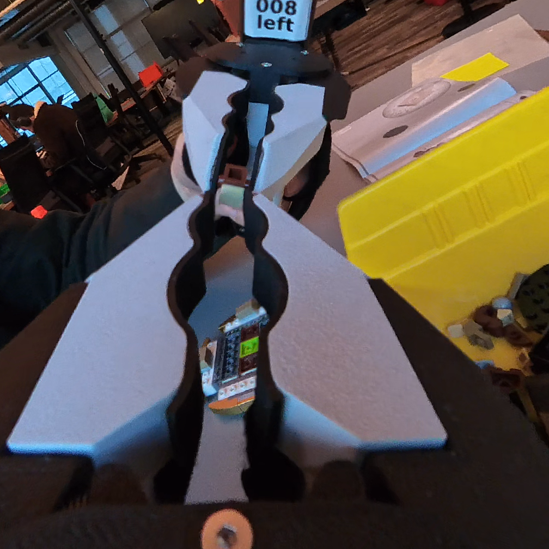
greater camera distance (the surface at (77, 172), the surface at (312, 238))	The surface at (77, 172)
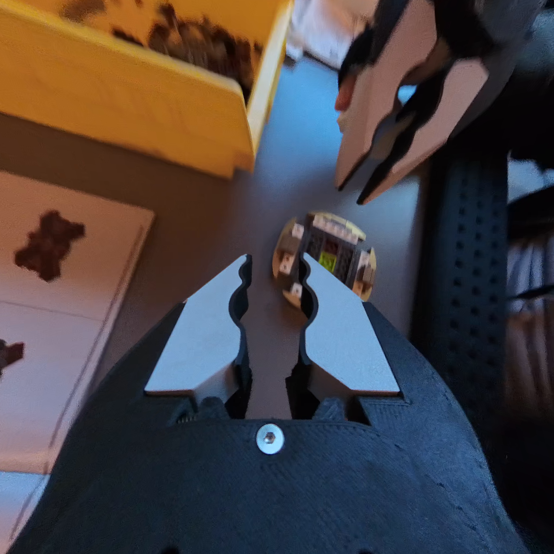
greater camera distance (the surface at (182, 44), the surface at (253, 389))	The surface at (182, 44)
